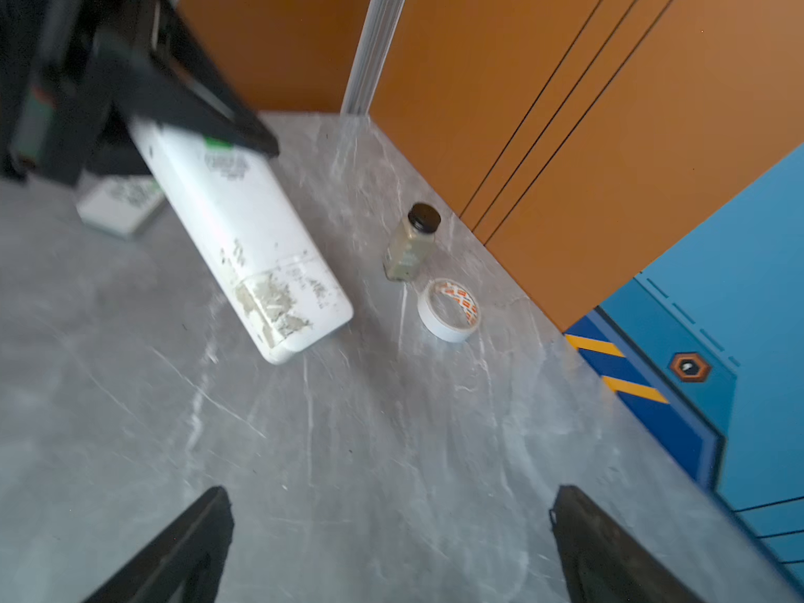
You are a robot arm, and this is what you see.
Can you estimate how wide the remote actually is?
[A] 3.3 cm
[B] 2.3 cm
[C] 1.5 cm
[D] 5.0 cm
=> D
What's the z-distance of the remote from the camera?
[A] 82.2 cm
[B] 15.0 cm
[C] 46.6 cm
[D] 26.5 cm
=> B
